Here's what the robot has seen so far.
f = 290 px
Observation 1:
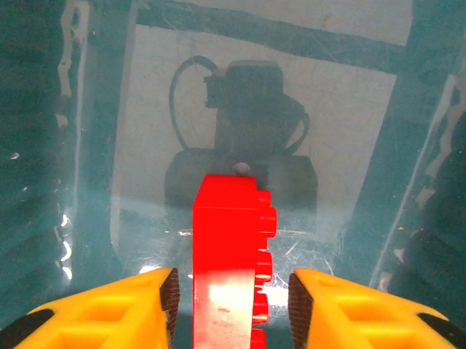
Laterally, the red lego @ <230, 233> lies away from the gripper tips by 0.1 cm left.
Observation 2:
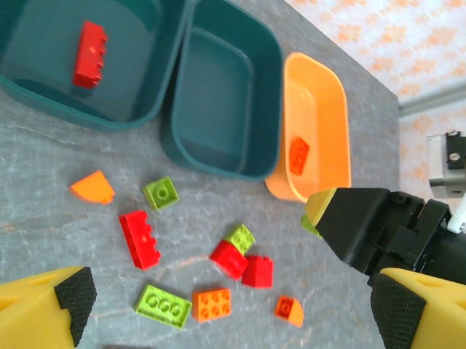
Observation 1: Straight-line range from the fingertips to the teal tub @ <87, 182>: 6.7 cm.
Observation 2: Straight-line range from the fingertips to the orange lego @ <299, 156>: 43.4 cm.
